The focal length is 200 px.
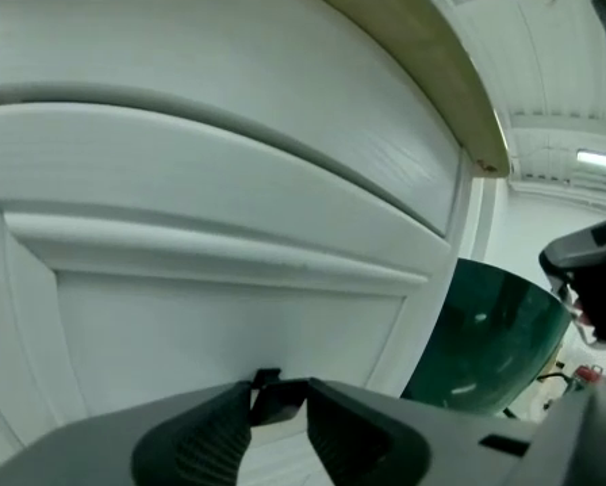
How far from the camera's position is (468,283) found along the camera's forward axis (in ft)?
1.508

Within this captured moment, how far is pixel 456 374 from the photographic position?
55.4cm

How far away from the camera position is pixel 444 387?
573mm

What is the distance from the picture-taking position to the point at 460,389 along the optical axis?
0.538 m

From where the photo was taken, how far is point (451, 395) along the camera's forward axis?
1.812 ft

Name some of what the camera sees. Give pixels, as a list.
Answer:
- white drawer (190, 322)

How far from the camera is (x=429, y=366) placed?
61.2 centimetres

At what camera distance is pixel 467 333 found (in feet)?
1.692
